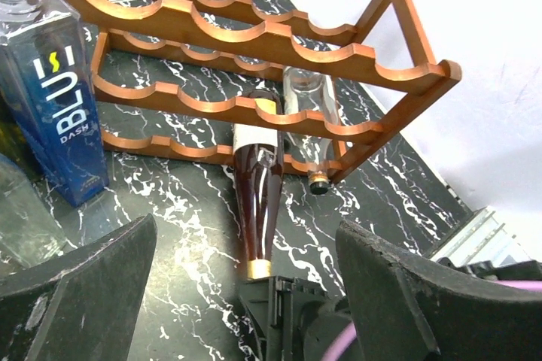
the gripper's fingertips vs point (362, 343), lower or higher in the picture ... higher
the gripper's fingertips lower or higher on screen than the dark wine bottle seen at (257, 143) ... lower
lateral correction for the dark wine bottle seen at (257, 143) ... 15 mm to the right
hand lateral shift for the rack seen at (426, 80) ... 204 mm to the right
